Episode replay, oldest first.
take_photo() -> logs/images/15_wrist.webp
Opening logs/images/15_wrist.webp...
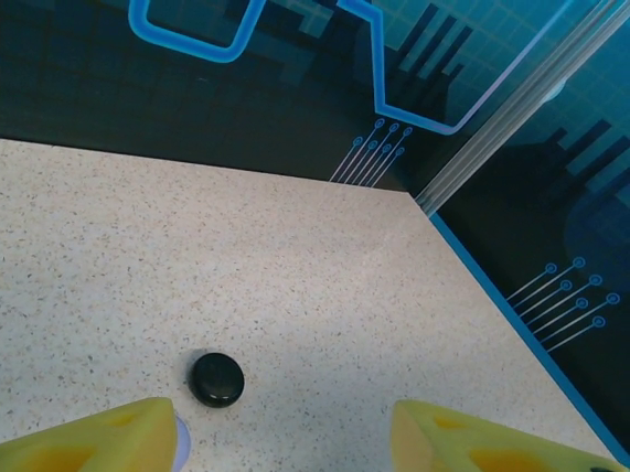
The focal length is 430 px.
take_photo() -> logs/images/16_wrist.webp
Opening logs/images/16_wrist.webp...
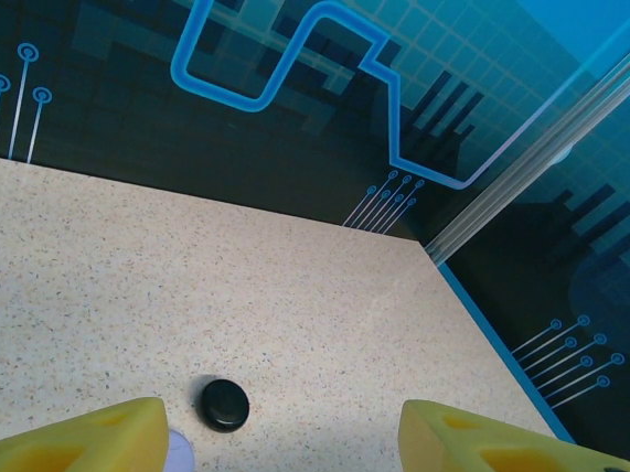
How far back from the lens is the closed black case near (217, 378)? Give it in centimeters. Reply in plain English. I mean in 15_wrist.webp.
The closed black case near (217, 378) is at a depth of 36.5 centimeters.
